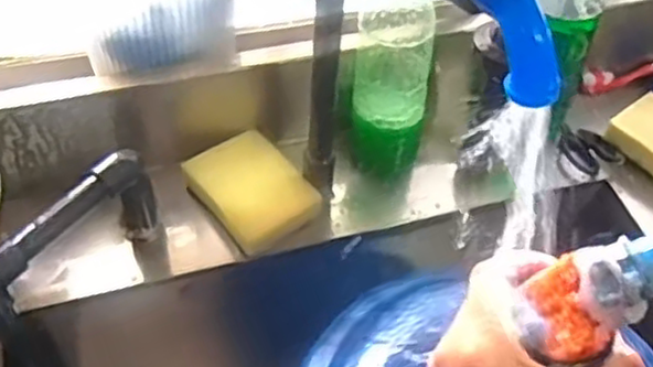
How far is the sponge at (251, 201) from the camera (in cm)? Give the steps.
Opposite edges: (216, 145), (291, 234)
Actual size ≈ 9.9 cm
Apparent size = √((291 − 216)² + (234 − 145)²) = 116 px
Focal length ≈ 770 px
Distance from the camera = focal length × actual size / apparent size = 770 × 9.9 / 116 = 65.7 cm
